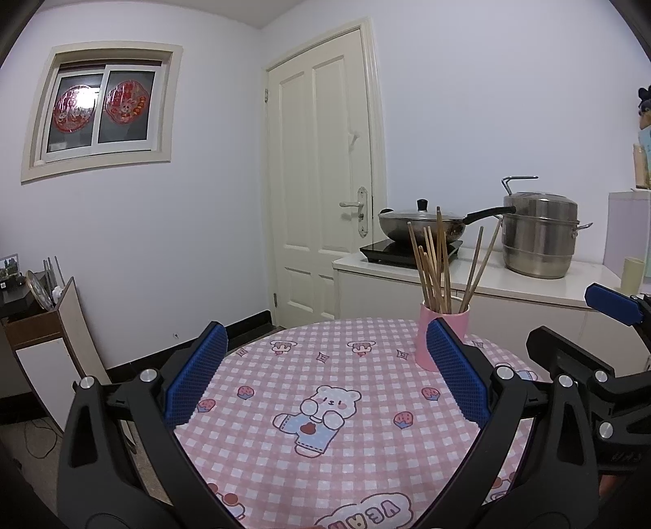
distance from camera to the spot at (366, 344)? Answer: About 452 mm
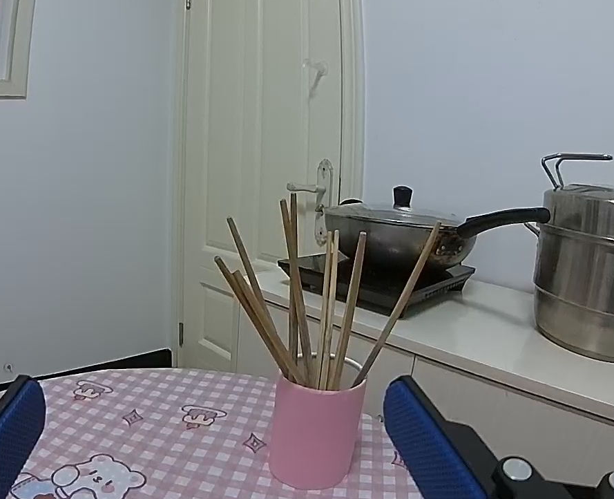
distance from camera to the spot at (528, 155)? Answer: About 864 mm
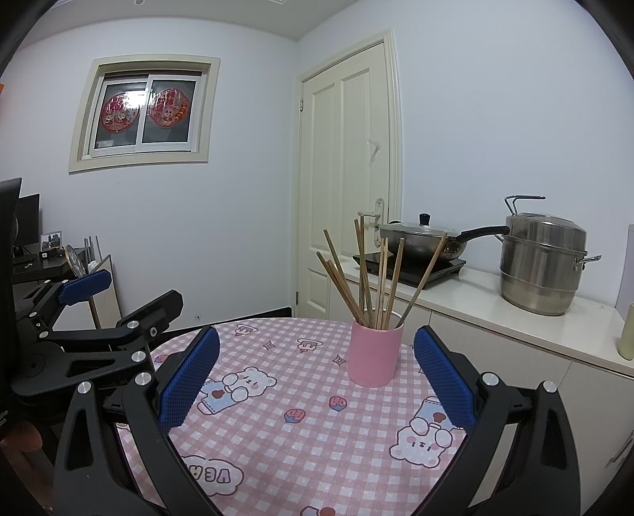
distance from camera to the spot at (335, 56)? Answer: About 1251 mm
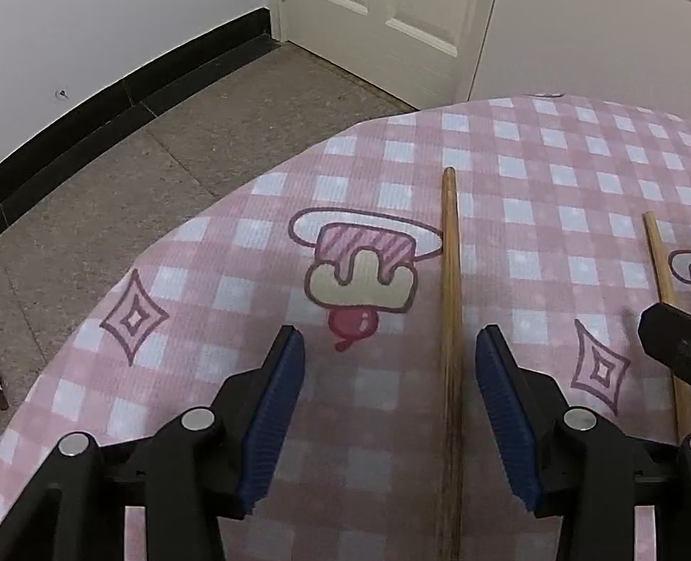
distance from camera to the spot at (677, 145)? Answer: About 178 mm
